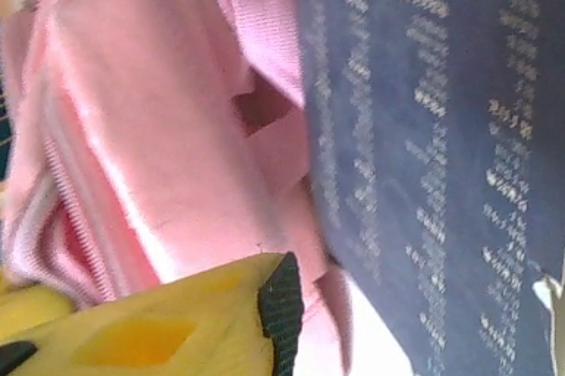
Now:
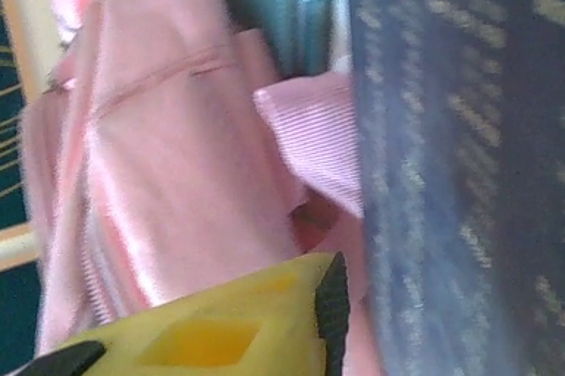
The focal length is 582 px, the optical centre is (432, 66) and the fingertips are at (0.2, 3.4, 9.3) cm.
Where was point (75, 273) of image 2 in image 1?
[37, 145]
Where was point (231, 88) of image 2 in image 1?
out of view
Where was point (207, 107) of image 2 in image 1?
out of view
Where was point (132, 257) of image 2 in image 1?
[83, 120]
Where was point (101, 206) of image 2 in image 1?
[58, 79]
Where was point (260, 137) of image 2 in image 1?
[204, 26]
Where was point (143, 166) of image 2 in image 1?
[94, 45]
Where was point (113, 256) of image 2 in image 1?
[67, 122]
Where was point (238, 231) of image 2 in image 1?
[180, 101]
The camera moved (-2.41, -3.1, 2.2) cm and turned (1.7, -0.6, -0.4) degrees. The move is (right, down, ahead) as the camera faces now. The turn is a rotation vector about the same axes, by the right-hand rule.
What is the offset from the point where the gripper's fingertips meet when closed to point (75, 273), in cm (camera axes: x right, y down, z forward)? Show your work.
Same point in image 1: (37, 145)
Lens distortion: small
With the camera's turn undone = (37, 145) rotated by (-1.7, 0.6, 0.4) degrees = (44, 159)
Shift in y = 159 - 273 = -114 px
Pixels from centre = 159 - 66 = 93 px
Depth = (focal length * move down - pixels from centre * move ahead) / shift = (582 * (-3.1) - 93 * 2.2) / (-114) = (-1804.2 - 204.6) / (-114) = -2008.8 / (-114) = 17.6 cm
Right of the camera ~ -11.0 cm
Down from the camera ~ 6.3 cm
Offset = (right, down, depth) - fingertips = (-11.0, 6.3, 17.6) - (0.2, 3.4, 9.3) = (-11.2, 2.9, 8.3) cm
If I closed now, would that point be between the fingertips? no
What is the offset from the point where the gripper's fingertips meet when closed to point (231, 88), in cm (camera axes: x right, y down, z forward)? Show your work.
Same point in image 1: out of view, so can't triangulate
Depth ~ 18.8 cm
Right of the camera = (x - centre x) * depth / focal length = (231 - 432) * 18.8 / 582 = -6.5 cm
Down from the camera = (y - centre y) * depth / focal length = (88 - 66) * 18.8 / 582 = 0.7 cm
Offset = (right, down, depth) - fingertips = (-6.5, 0.7, 18.8) - (0.2, 3.4, 9.3) = (-6.7, -2.7, 9.5) cm
If I closed now, would that point be between the fingertips? no
